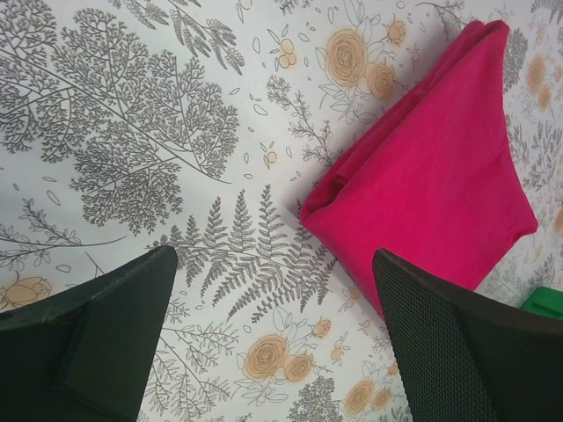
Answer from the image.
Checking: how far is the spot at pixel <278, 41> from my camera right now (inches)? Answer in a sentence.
The distance from the camera to the spot at pixel <278, 41> is 8.6 inches.
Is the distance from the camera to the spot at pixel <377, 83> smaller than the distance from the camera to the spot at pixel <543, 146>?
yes
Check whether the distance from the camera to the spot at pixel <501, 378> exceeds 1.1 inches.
yes
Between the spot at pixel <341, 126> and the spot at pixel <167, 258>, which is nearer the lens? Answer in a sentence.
In the comparison between the spot at pixel <167, 258> and the spot at pixel <341, 126>, the closer to the camera is the spot at pixel <167, 258>.
